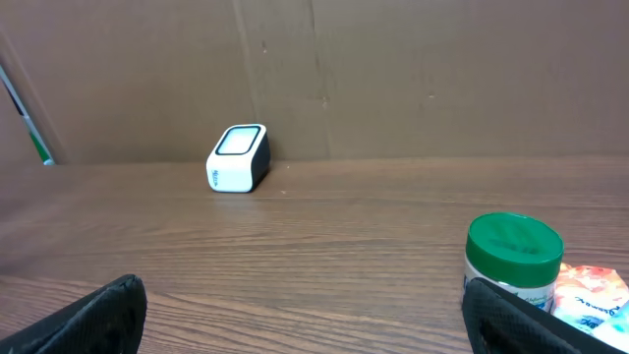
(1) How much jaw opening does the scanner at pixel (239, 156) require?
Solution: 11.6 cm.
(2) which is nearer, the green-lidded jar at pixel (512, 258) or the scanner at pixel (239, 156)
Solution: The green-lidded jar.
(3) i need the depth for the orange packet at pixel (590, 294)
Solution: 25.4 cm.
